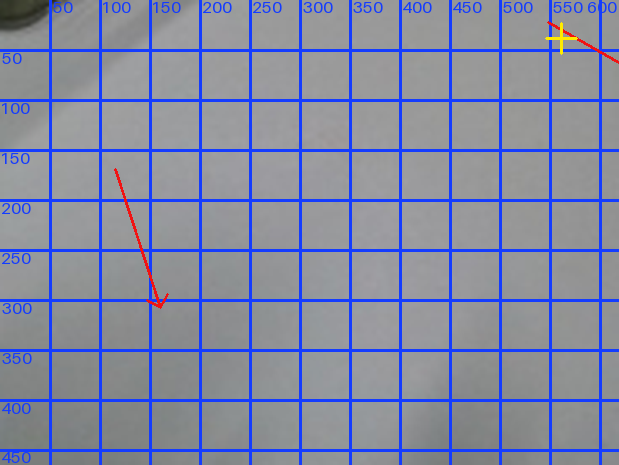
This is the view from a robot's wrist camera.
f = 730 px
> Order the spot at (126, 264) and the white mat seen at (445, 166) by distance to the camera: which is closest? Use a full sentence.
Checking the spot at (126, 264) against the white mat seen at (445, 166), the one with less depth is the spot at (126, 264).
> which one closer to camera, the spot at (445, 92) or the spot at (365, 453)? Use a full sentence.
In the comparison between the spot at (445, 92) and the spot at (365, 453), the closer to the camera is the spot at (365, 453).
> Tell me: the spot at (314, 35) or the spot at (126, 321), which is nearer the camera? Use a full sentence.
Between the spot at (314, 35) and the spot at (126, 321), the one more in the foreground is the spot at (126, 321).
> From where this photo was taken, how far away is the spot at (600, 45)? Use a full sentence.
The estimated depth of the spot at (600, 45) from the camera is 24.8 centimeters.
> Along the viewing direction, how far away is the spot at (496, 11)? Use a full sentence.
The distance between the lens and the spot at (496, 11) is 25.3 centimeters.
